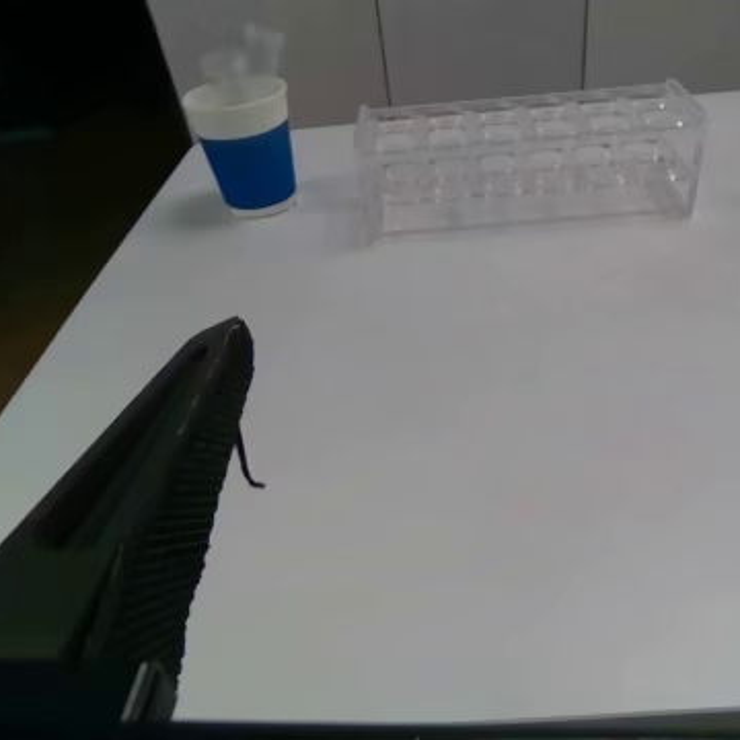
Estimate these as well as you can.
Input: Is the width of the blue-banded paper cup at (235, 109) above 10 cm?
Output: No
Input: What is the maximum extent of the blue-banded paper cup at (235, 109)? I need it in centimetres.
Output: Approx. 10.1 cm
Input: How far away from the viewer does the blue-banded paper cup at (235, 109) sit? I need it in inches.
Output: Approx. 18.7 in
